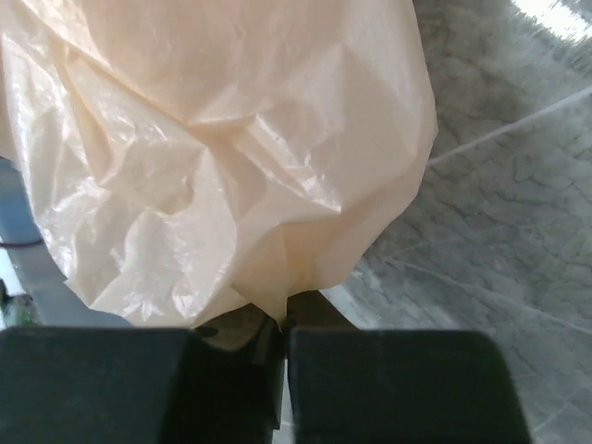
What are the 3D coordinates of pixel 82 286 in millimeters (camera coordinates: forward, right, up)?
(114, -70, -21)

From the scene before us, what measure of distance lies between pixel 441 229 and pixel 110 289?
13.0cm

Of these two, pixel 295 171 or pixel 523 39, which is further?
pixel 523 39

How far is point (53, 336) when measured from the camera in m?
0.034

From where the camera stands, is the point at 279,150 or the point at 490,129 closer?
the point at 279,150

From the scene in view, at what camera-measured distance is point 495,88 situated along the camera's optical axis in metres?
0.134

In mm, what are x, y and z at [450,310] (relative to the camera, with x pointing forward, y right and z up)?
(162, 66, -41)

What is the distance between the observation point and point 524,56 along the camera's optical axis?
127 mm

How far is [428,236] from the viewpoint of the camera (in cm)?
16.3

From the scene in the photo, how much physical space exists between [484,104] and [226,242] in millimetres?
112

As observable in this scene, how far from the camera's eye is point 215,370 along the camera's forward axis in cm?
4.3

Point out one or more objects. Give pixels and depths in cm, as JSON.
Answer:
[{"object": "bag", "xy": [222, 139], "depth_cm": 9.2}]

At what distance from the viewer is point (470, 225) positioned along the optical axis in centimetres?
15.0

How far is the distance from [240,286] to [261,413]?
3.5cm

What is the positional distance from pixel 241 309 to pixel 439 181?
0.104 m

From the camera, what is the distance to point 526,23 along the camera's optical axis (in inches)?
4.91

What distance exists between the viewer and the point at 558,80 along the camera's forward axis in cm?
12.2

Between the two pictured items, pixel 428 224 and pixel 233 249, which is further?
pixel 428 224
